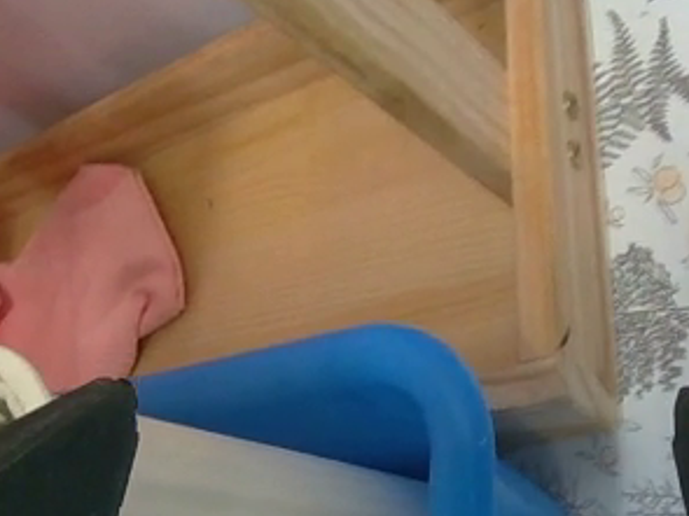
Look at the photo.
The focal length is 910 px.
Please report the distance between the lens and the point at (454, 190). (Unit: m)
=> around 0.426 metres
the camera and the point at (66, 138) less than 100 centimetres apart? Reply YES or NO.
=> YES
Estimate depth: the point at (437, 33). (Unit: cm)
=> around 32.6 centimetres
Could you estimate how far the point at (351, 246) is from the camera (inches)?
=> around 18.0 inches
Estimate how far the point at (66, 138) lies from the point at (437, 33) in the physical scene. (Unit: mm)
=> around 341 millimetres
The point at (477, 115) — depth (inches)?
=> around 13.2 inches
